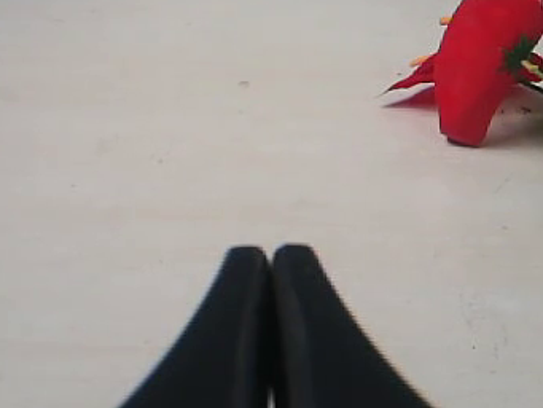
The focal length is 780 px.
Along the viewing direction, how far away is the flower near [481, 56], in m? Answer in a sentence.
From where the picture was taken, the flower near [481, 56] is about 0.419 metres away.
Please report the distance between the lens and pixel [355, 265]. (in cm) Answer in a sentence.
From where the picture was taken, pixel [355, 265] is about 37.7 centimetres away.
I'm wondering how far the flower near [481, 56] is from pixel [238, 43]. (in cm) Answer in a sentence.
The straight-line distance between pixel [238, 43] and the flower near [481, 56] is 19.1 centimetres.
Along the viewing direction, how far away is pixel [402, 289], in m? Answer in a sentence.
Pixel [402, 289] sits 0.366 metres from the camera.
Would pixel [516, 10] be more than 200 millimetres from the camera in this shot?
Yep
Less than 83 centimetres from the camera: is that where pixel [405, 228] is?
Yep
